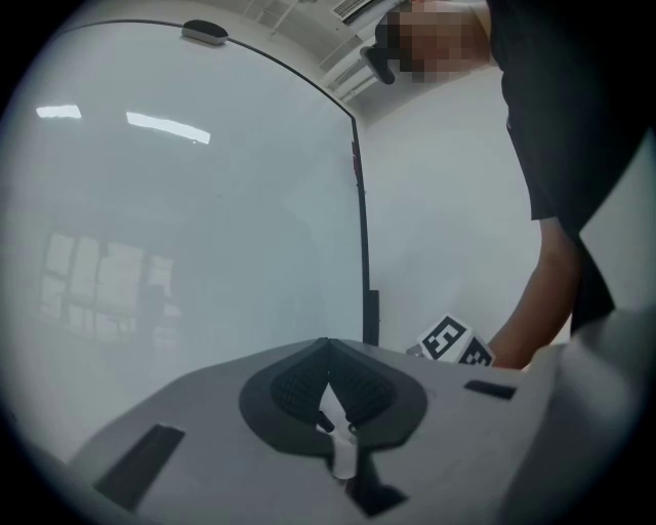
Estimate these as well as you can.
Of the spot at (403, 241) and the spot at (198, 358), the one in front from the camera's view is the spot at (198, 358).
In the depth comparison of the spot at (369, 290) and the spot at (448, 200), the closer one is the spot at (369, 290).
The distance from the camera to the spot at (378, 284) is 85.1cm.
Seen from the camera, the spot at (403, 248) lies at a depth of 79.0cm.
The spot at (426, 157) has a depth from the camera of 75.0cm.
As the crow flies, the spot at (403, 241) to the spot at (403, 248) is 4.1cm.
